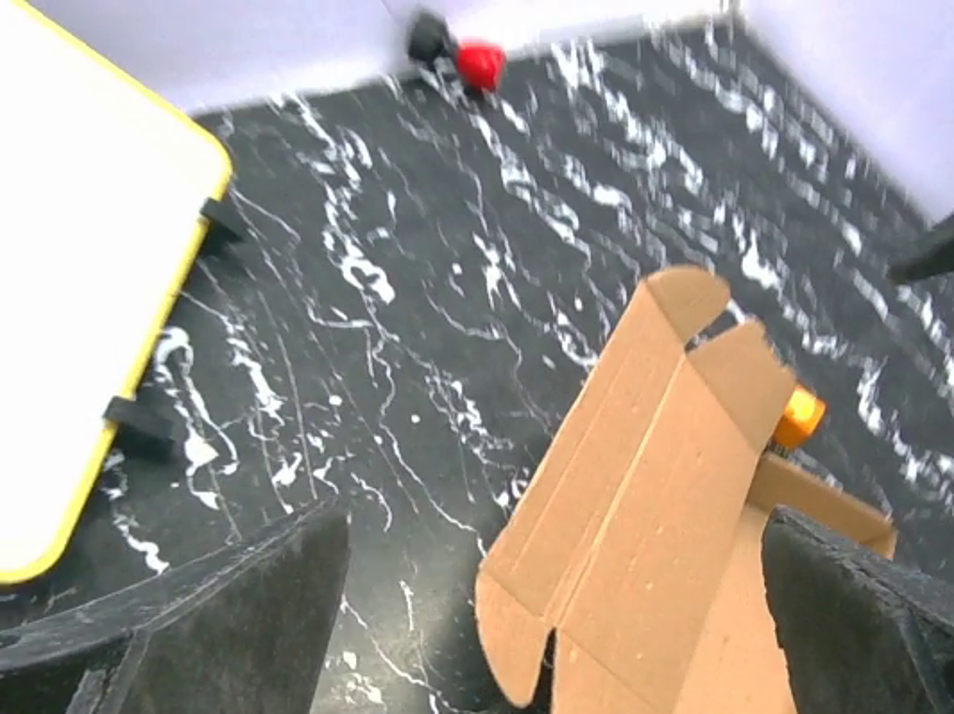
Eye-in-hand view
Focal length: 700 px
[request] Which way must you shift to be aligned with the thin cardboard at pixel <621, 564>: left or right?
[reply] right
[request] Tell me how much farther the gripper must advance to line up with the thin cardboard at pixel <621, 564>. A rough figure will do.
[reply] approx. 8 centimetres
